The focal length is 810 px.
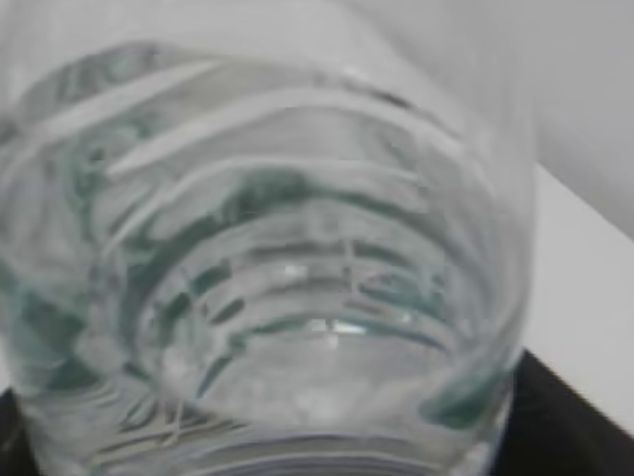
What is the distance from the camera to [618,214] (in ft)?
1.321

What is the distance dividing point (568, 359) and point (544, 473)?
219 mm

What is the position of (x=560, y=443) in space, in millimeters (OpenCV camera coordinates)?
(26, 22, 89)

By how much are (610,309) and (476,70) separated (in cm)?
13.0

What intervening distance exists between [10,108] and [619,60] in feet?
0.881

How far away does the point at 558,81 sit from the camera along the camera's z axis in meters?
0.402

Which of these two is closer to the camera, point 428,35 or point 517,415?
point 517,415

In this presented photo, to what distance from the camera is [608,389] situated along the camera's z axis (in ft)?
0.967

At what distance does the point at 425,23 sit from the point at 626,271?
0.148 metres

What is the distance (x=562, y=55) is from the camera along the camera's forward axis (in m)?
0.397

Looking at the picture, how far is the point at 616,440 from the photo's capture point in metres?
0.089

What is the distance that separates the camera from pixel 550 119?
0.411 meters

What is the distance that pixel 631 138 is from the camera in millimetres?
387

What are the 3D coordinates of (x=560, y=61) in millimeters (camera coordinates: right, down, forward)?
(119, -86, 398)

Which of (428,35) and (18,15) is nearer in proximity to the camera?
(18,15)

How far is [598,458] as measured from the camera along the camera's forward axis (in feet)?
0.281

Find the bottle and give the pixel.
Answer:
[253,321]
